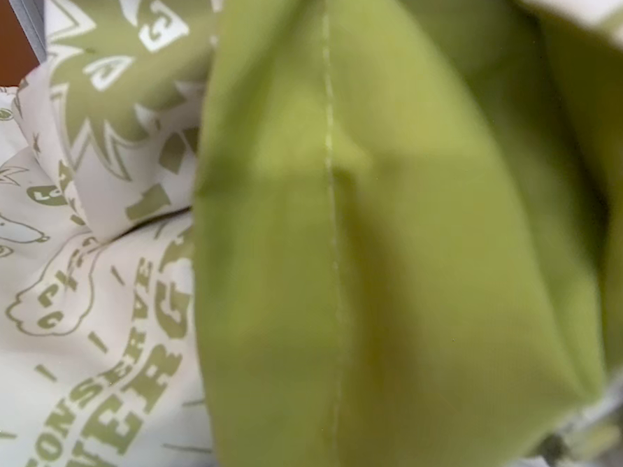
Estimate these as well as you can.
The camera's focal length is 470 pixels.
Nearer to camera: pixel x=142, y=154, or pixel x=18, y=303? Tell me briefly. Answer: Pixel x=142, y=154 sits closer.
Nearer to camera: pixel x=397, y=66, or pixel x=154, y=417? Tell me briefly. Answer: Pixel x=397, y=66 sits closer.
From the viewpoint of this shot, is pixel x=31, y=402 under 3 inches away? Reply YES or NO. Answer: NO.
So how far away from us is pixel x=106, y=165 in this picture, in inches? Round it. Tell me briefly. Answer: About 4 inches.
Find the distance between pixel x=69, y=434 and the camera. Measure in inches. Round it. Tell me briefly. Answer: Around 4 inches.
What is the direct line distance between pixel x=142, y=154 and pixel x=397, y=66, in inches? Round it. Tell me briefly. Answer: ~2 inches
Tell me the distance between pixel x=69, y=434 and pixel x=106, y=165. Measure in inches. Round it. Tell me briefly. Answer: approx 2 inches
